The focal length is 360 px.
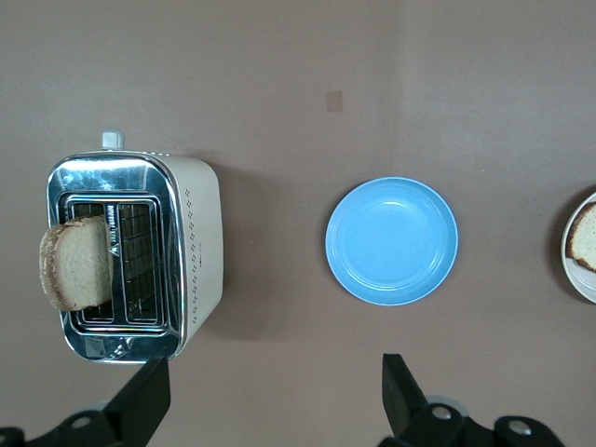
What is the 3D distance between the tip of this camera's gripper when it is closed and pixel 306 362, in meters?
0.470

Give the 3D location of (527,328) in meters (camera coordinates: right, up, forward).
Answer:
(0.365, -0.162, 0.576)

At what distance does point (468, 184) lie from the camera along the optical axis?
0.546 m

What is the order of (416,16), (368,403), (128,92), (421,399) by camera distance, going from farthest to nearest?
(368,403) → (128,92) → (416,16) → (421,399)

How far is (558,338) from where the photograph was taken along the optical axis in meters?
0.576

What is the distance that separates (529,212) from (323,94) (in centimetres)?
36.2

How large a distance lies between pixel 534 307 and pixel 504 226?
0.143m

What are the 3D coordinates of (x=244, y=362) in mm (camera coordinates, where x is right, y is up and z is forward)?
(-96, -229, 610)

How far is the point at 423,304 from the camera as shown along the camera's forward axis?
1.897ft

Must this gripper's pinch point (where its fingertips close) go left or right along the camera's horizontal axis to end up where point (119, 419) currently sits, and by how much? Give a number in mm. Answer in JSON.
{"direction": "left", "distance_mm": 47}

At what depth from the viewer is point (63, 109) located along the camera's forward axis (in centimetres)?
55.8

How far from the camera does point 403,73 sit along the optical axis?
1.725ft

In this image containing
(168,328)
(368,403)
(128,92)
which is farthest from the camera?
(368,403)

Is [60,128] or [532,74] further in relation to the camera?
[60,128]

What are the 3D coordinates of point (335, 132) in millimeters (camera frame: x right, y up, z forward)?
(52, 143, 544)

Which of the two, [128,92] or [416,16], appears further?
[128,92]

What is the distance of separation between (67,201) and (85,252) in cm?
6.1

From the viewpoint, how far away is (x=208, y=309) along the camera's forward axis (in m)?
0.503

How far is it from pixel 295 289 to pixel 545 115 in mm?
457

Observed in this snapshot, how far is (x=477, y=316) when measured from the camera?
0.577 meters

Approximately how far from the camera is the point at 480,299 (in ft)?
1.879

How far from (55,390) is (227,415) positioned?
0.312 metres

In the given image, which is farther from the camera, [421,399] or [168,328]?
[168,328]

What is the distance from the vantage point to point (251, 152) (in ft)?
1.819

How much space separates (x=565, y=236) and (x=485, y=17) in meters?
0.339

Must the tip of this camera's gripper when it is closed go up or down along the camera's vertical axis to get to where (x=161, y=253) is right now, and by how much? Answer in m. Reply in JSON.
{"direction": "up", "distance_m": 0.033}

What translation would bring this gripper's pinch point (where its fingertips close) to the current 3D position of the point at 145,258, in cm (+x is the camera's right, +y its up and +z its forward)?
(-17.6, 2.5, 26.6)
